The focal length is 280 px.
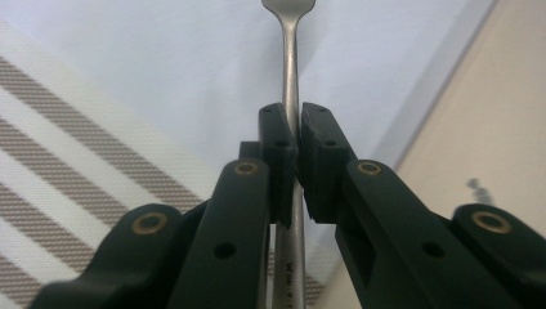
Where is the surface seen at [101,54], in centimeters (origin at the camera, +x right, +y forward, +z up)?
(-9.0, 14.5, 5.2)

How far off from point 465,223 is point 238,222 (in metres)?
0.051

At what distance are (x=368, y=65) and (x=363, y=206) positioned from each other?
0.111 meters

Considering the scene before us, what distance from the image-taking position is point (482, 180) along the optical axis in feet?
0.479

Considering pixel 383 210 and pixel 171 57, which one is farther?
pixel 171 57

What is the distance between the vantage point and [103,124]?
0.139 meters

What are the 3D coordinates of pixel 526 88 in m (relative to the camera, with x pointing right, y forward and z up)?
(0.144, 0.158, 0.038)

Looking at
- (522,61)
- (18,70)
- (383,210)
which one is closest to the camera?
(383,210)

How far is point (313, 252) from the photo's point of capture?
13.2 cm

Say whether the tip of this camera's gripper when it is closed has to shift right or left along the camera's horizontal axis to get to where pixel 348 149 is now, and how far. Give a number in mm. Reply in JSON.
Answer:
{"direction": "right", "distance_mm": 18}

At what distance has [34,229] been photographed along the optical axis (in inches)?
5.00

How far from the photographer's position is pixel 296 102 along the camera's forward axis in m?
0.111

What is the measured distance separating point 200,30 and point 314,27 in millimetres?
64

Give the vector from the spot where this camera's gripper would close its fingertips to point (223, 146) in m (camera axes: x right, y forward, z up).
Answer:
(-0.030, 0.034, 0.000)

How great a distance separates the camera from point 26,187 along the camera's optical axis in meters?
0.130

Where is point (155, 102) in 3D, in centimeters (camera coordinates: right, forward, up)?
(-6.0, 14.3, 2.7)

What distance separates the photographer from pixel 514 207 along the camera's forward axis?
0.145 m

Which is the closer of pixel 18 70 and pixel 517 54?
pixel 18 70

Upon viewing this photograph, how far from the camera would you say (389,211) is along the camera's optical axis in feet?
0.208

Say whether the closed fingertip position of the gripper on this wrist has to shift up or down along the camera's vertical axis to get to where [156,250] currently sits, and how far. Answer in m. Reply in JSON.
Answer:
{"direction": "down", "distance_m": 0.024}

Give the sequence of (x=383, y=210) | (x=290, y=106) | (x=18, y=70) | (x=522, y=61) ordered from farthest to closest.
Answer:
(x=522, y=61) → (x=18, y=70) → (x=290, y=106) → (x=383, y=210)

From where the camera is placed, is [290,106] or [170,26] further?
[170,26]

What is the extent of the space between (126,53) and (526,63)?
0.735 feet

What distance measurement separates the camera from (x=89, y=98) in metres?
0.140

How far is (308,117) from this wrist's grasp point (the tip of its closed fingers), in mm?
14

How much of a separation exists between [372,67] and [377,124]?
33 mm

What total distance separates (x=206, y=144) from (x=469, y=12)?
0.567ft
